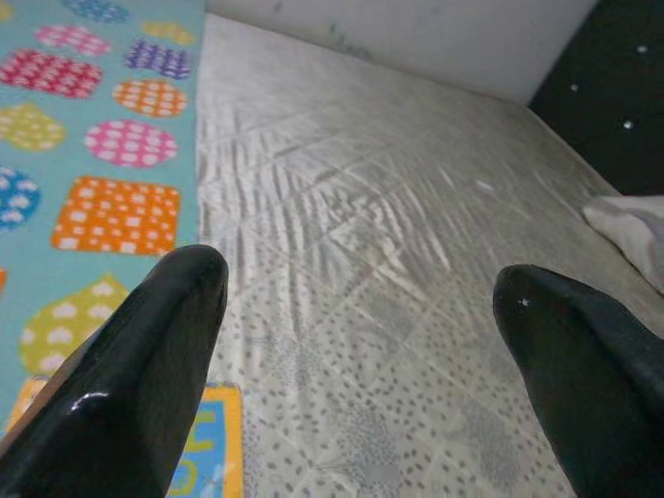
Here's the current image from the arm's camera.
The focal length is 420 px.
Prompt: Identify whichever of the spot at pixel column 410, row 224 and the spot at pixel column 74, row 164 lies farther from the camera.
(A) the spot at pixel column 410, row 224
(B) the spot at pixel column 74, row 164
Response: (A) the spot at pixel column 410, row 224

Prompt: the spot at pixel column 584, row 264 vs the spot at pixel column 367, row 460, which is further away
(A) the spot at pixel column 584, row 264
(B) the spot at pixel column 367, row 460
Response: (A) the spot at pixel column 584, row 264

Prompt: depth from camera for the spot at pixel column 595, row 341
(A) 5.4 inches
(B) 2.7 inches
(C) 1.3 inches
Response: (B) 2.7 inches

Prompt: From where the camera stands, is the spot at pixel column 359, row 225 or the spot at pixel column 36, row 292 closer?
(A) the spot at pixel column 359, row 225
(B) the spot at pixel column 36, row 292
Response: (B) the spot at pixel column 36, row 292

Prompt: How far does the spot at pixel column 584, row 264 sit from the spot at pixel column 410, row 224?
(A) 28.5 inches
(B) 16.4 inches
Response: (B) 16.4 inches

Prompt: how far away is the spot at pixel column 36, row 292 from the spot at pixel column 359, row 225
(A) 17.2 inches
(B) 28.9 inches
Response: (A) 17.2 inches

